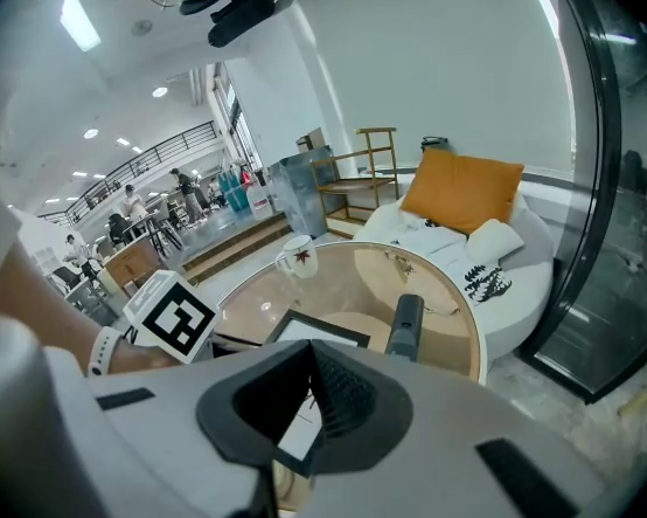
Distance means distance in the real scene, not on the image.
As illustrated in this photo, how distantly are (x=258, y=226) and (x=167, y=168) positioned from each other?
5939 mm

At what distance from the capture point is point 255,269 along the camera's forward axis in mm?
1561

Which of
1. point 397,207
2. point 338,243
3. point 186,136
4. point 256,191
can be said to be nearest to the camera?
point 338,243

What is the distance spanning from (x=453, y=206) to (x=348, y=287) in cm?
62.6

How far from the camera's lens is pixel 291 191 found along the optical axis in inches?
58.78

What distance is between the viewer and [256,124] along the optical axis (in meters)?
2.462

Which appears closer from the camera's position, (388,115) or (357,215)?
(388,115)

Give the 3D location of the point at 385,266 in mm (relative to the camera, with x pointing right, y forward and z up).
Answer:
(172, 474, -19)

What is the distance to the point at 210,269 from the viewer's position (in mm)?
1727

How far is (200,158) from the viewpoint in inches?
198.82

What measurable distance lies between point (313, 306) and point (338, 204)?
1312 mm

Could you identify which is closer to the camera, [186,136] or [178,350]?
[178,350]

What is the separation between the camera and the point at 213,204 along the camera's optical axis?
213.24 inches

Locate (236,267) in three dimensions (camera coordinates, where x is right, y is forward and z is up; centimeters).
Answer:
(-91.2, 173.1, -8.8)

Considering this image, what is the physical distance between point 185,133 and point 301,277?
767.9cm

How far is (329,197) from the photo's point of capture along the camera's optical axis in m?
1.629

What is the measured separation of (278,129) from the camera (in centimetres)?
202.8

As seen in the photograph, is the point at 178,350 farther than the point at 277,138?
No

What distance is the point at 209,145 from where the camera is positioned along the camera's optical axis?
198.12 inches

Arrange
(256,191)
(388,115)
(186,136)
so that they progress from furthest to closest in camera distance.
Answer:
(186,136), (256,191), (388,115)

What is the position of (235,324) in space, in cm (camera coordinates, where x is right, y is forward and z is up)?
(-26.0, 47.2, -19.6)

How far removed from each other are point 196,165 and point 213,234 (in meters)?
4.972

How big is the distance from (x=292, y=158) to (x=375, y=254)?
125.8 centimetres
